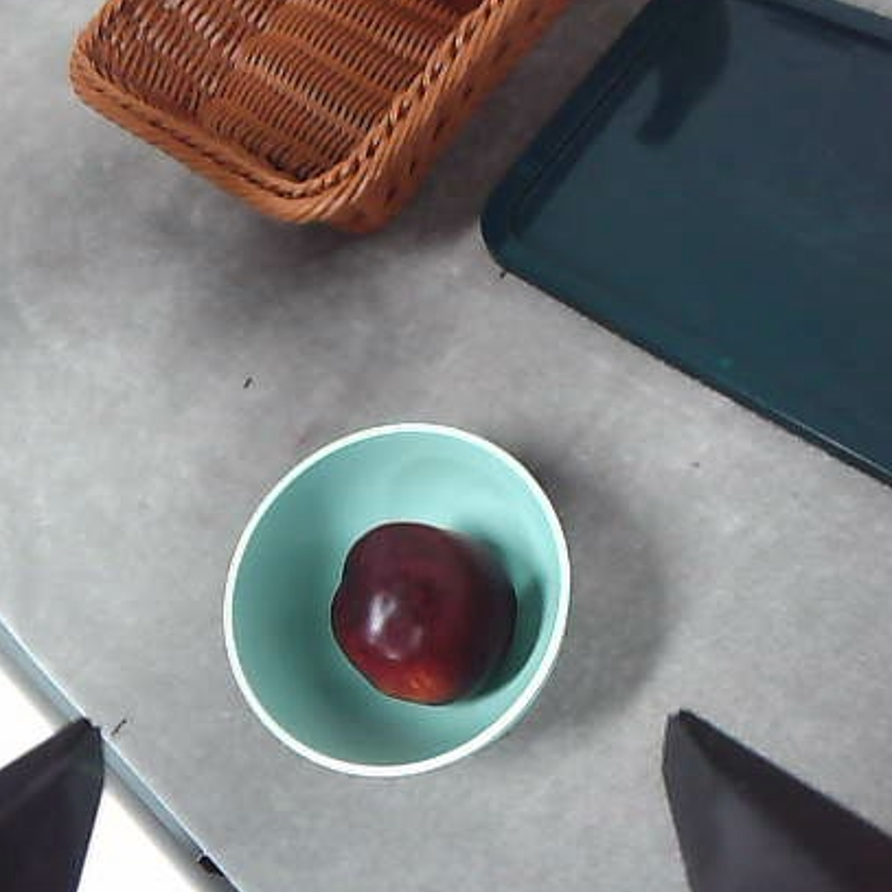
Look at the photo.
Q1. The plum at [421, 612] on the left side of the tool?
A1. no

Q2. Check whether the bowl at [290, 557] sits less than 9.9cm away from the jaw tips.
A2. no

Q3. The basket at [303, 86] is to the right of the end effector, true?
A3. no

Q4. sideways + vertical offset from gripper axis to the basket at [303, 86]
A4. left: 3.8cm, then up: 9.0cm

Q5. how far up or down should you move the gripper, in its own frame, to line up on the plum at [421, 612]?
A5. down: 7.2cm

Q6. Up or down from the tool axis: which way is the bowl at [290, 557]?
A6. down

